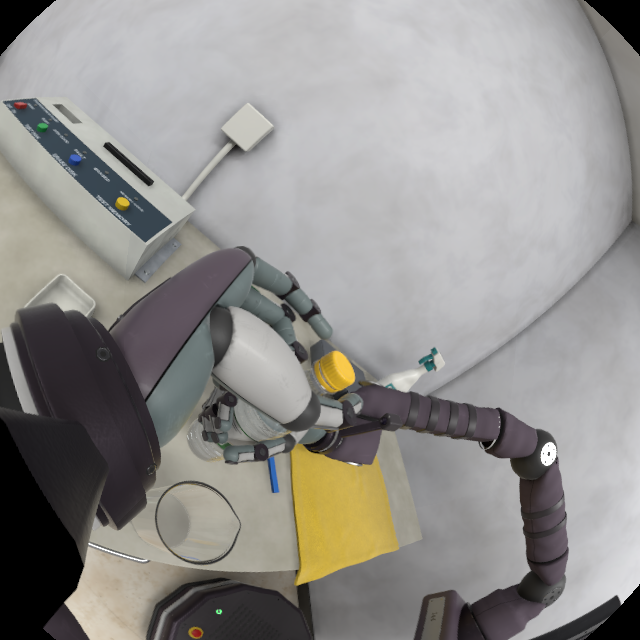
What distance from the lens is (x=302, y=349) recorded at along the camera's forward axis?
0.161m

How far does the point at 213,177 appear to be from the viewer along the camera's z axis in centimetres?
47.0

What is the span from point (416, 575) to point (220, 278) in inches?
46.85

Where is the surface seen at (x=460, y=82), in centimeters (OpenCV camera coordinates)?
(34.1, -57.7, 33.8)

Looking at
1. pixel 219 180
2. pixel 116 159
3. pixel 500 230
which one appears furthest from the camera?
pixel 500 230

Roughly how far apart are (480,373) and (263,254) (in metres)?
1.017

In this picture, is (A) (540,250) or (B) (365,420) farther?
(A) (540,250)

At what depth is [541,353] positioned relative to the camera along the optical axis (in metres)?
0.770

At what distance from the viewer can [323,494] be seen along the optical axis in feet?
1.178

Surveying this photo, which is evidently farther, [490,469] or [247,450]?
[490,469]

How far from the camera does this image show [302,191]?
51.7 cm

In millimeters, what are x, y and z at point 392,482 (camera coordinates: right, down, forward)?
(197, 443, 562)

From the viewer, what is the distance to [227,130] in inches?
14.97

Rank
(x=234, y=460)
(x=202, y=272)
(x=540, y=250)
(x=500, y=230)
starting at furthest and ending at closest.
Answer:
1. (x=540, y=250)
2. (x=500, y=230)
3. (x=234, y=460)
4. (x=202, y=272)

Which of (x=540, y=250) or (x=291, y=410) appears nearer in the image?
(x=291, y=410)

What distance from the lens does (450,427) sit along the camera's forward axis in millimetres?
326

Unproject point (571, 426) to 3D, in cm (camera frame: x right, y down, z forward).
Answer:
(92.9, 39.3, 52.3)

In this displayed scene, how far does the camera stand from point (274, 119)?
1.333ft

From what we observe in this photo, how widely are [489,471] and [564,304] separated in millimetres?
822

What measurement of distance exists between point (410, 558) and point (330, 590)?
445 mm

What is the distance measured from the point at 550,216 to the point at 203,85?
1.095 m

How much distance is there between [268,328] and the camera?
0.092 meters

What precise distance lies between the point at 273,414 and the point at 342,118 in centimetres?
57.5
